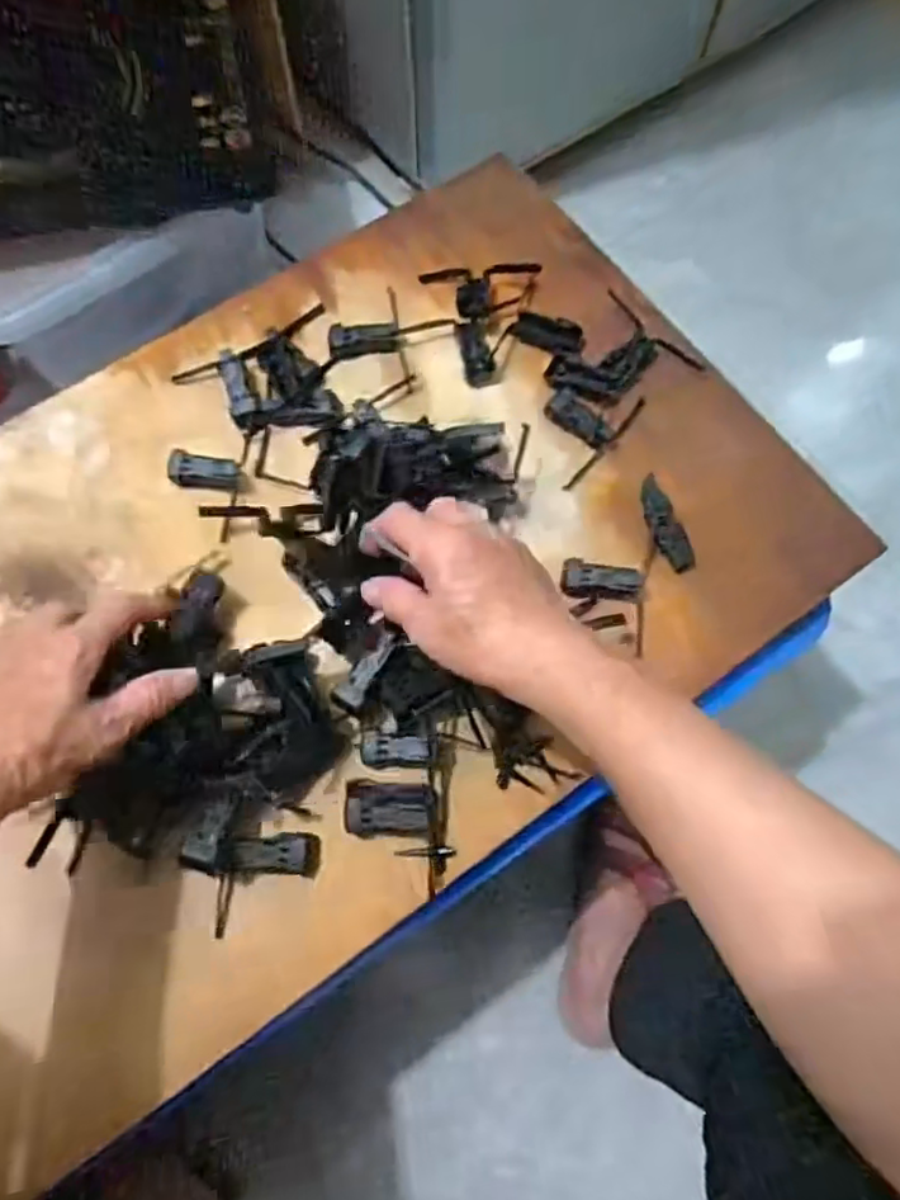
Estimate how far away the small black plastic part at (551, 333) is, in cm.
53.1
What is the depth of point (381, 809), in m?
0.429
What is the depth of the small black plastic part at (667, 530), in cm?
49.6
